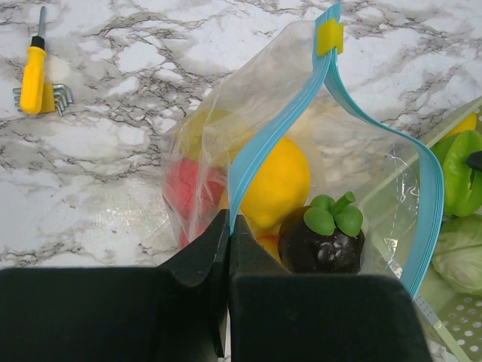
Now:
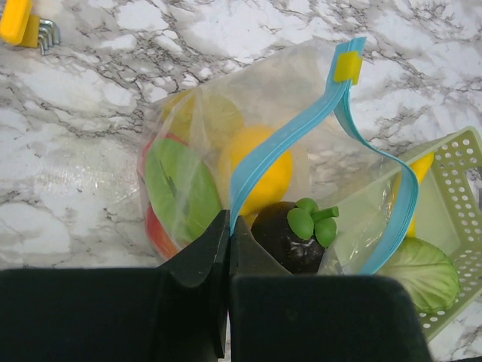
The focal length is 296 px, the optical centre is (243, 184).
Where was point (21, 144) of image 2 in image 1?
[57, 200]
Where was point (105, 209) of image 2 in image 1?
[139, 244]
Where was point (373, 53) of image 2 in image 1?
[381, 26]
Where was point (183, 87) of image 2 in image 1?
[190, 113]
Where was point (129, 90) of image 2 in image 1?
[141, 127]
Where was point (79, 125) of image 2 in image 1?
[103, 171]
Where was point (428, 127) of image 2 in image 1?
[464, 88]
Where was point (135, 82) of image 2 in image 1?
[145, 119]
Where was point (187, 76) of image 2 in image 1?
[192, 101]
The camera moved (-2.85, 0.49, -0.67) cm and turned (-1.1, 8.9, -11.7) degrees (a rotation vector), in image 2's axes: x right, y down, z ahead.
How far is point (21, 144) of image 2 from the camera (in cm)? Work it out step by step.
Match in image 1: (57, 200)
Lens distortion: small
Without the rotation = (57, 200) rotated by (1.1, -8.9, 11.7) degrees = (-13, 148)
Shift in x = -13 - 21 = -34 px
Pixels from centre = -13 - 243 = -256 px
Depth = (focal length × move right - pixels from centre × move ahead) / shift = (296 × (-2.85) - (-256) × (-0.67)) / (-34) = (-843.6 - 171.52) / (-34) = -1015.12 / (-34) = 29.9 cm
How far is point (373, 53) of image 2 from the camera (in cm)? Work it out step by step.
Match in image 1: (381, 26)
Lens distortion: small
Without the rotation = (381, 26) rotated by (1.1, -8.9, 11.7) degrees = (357, 54)
Shift in x = 357 - 373 = -16 px
Pixels from centre = 357 - 243 = 114 px
Depth = (focal length × move right - pixels from centre × move ahead) / shift = (296 × (-2.85) - 114 × (-0.67)) / (-16) = (-843.6 - (-76.38)) / (-16) = -767.22 / (-16) = 48.0 cm
